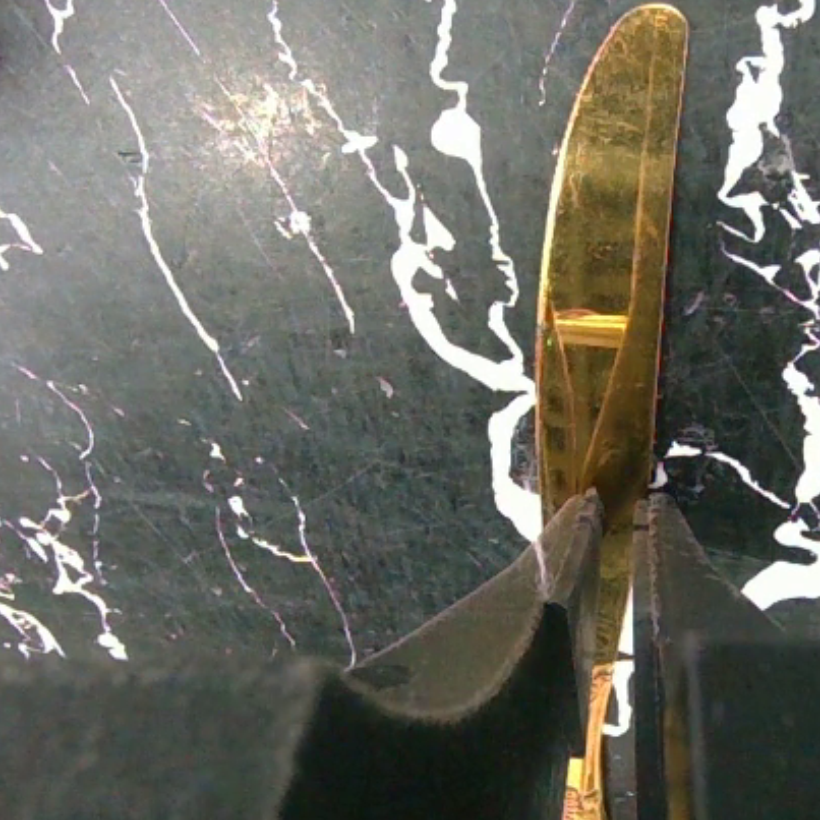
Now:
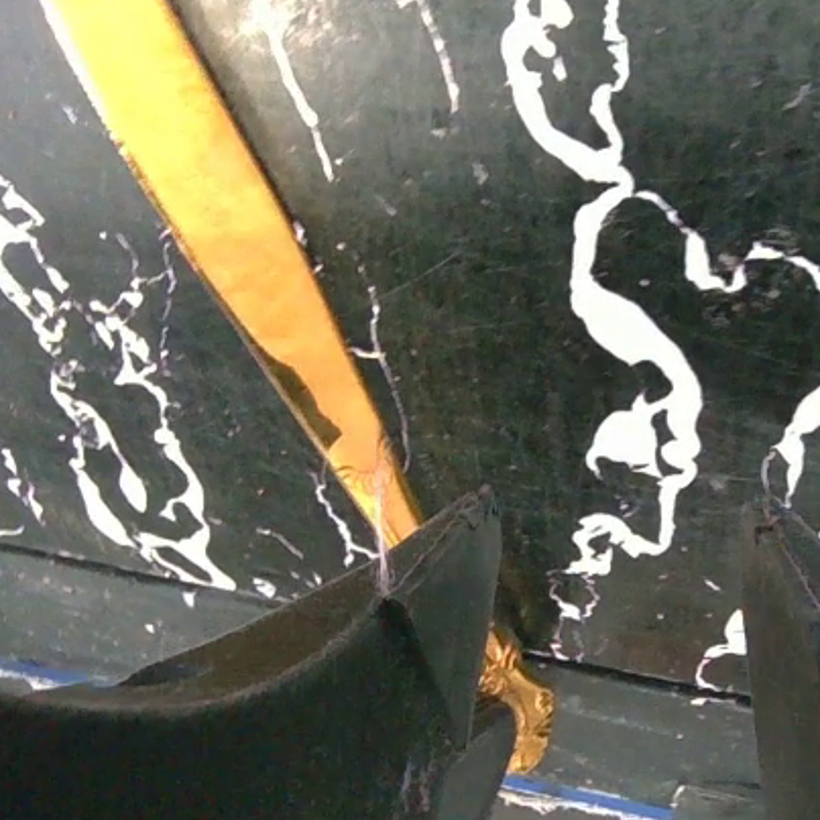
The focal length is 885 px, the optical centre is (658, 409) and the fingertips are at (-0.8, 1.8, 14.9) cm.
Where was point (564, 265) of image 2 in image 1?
[484, 469]
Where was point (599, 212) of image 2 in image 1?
[510, 419]
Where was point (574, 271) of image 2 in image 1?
[495, 474]
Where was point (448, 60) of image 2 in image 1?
[340, 285]
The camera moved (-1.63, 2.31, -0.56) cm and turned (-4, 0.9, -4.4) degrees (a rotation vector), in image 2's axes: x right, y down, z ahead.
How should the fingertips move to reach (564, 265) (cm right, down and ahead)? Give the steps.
In image 1: (484, 469)
Lens distortion: small
Corrected for the turn = (484, 469) rotated by (4, -0.9, 4.4) degrees = (468, 393)
Disparity in y = 393 − 265 = 128 px
Pixels from centre = 393 − 409 = -16 px
Depth = (focal length × move down − pixels from centre × move ahead) ÷ disparity = (885 × 2.31 − (-16) × (-0.56)) ÷ 128 = (2044.35 − 8.96) ÷ 128 = 2035.39 ÷ 128 = 15.9 cm
Right of the camera = (x − centre x) × depth ÷ focal length = (564 − 658) × 15.9 ÷ 885 = -1.7 cm
Down from the camera = (y − centre y) × depth ÷ focal length = (265 − 409) × 15.9 ÷ 885 = -2.6 cm
From the fingertips = (right, down, depth) − fingertips = (-1.7, -2.6, 15.9) − (-0.8, 1.8, 14.9) = (-0.9, -4.4, 1.0) cm
If I closed now, would that point be between the fingertips? no
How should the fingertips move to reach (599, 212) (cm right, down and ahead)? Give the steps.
In image 1: (510, 419)
Lens distortion: small
Corrected for the turn = (510, 419) rotated by (4, -0.9, 4.4) degrees = (497, 345)
Disparity in y = 345 − 212 = 133 px
Pixels from centre = 345 − 409 = -64 px
Depth = (focal length × move down − pixels from centre × move ahead) ÷ disparity = (885 × 2.31 − (-64) × (-0.56)) ÷ 133 = (2044.35 − 35.84) ÷ 133 = 2008.51 ÷ 133 = 15.1 cm
Right of the camera = (x − centre x) × depth ÷ focal length = (599 − 658) × 15.1 ÷ 885 = -1.0 cm
Down from the camera = (y − centre y) × depth ÷ focal length = (212 − 409) × 15.1 ÷ 885 = -3.4 cm
From the fingertips = (right, down, depth) − fingertips = (-1.0, -3.4, 15.1) − (-0.8, 1.8, 14.9) = (-0.2, -5.2, 0.2) cm
If I closed now, would that point be between the fingertips? no
